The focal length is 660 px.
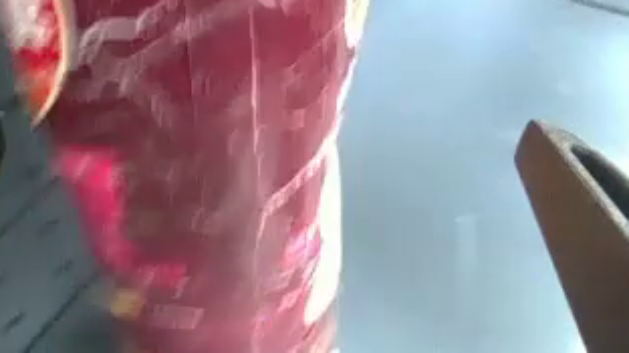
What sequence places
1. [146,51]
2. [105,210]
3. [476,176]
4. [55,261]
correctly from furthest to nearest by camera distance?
[476,176]
[55,261]
[105,210]
[146,51]

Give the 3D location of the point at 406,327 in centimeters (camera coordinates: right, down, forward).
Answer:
(3.0, 5.2, 23.5)

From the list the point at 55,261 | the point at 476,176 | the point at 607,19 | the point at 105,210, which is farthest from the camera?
the point at 607,19

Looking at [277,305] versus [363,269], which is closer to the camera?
[277,305]

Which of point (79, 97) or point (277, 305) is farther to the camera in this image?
point (277, 305)

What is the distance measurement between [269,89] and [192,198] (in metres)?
0.024

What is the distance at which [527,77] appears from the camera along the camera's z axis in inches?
13.53

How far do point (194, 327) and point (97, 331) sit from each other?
0.098m

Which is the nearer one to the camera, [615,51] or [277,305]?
[277,305]

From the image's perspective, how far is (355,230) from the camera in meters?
0.262

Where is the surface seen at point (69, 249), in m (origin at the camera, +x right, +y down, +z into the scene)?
(-0.084, 0.025, 0.215)

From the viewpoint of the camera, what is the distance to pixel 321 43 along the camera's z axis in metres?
0.099

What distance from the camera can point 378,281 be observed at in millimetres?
247

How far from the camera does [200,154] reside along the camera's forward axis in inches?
4.03

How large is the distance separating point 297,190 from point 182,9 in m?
0.046

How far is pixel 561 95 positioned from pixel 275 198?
0.835ft

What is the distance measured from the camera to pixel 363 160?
0.290m

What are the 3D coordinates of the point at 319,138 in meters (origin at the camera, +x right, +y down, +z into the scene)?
(0.000, -0.007, 0.115)

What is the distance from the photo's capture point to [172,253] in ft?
0.392

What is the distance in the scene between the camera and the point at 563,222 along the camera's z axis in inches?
4.64

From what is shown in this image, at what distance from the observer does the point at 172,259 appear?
12.1 cm

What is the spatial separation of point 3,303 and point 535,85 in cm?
26.4
